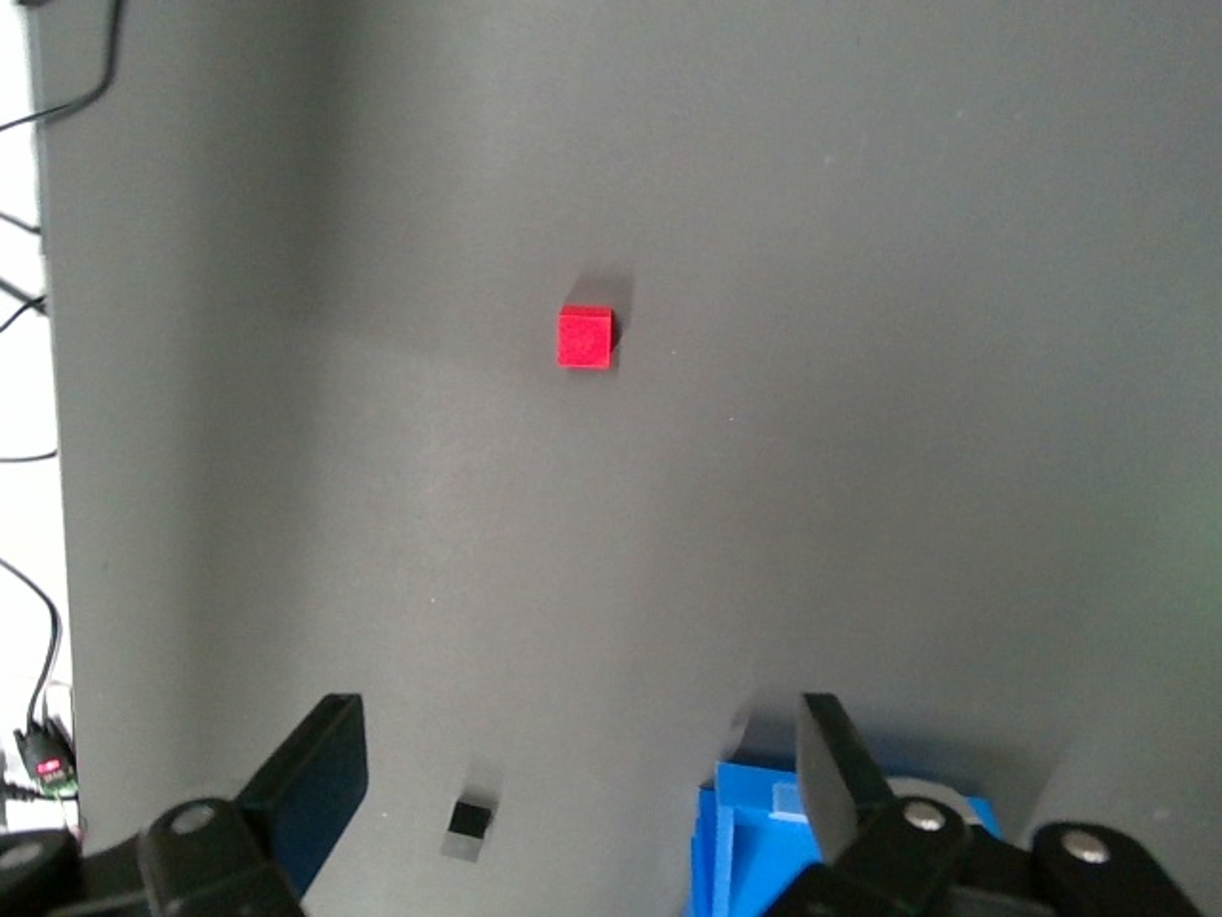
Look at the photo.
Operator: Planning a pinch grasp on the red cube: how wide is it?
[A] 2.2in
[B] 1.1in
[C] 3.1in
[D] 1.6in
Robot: [D]
